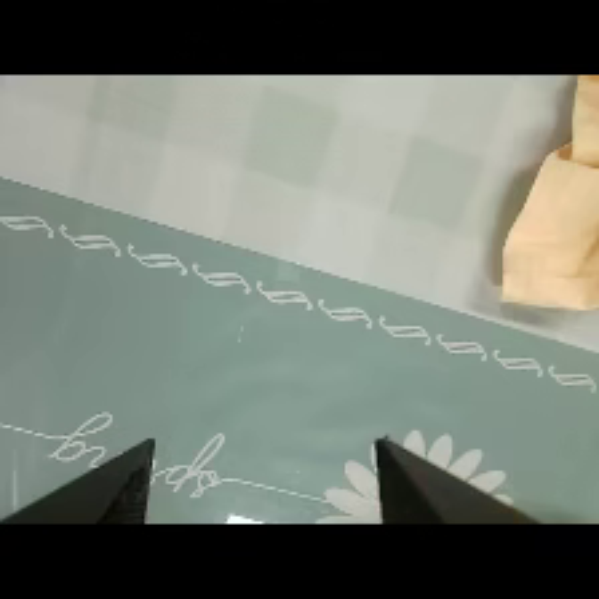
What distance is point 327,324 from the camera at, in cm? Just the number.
34.4
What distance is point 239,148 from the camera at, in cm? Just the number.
31.4
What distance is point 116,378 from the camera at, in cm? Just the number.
35.1
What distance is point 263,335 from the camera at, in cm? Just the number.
34.5
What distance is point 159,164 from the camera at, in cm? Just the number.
31.5
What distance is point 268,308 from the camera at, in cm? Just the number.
34.1
